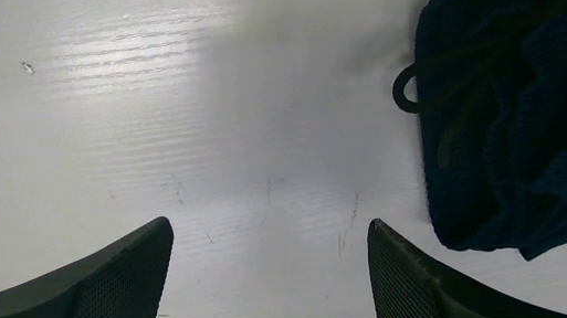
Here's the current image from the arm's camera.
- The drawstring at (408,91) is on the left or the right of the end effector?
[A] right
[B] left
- [A] right
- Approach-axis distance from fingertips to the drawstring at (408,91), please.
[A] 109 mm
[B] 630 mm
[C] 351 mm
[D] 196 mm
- [A] 109 mm
